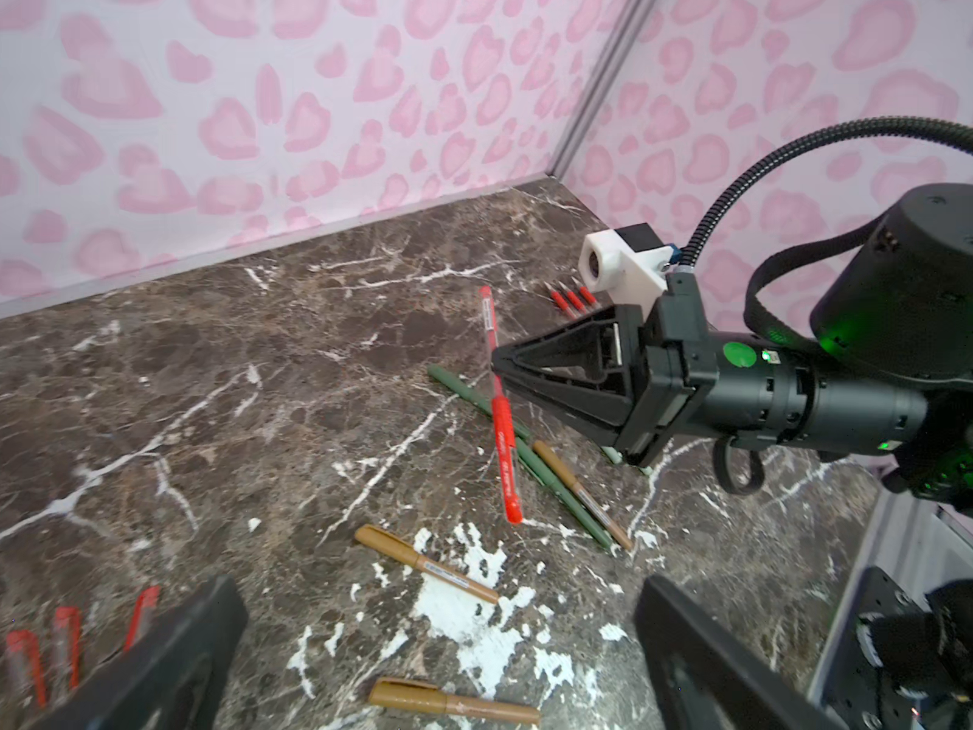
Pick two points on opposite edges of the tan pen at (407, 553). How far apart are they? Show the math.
Physical span ≈ 13.7 cm
Opposite edges: (358, 529), (497, 599)
Apparent span = √((497 − 358)² + (599 − 529)²) = 156 px
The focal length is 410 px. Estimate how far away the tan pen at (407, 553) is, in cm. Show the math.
Depth = focal length × physical span / apparent span = 410 × 13.7 / 156 = 36.0 cm
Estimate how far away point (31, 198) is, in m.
0.372
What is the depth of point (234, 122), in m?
0.434
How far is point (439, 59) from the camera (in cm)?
52.8
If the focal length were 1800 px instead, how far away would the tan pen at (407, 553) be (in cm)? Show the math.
Depth = focal length × physical span / apparent span = 1800 × 13.7 / 156 = 158.1 cm
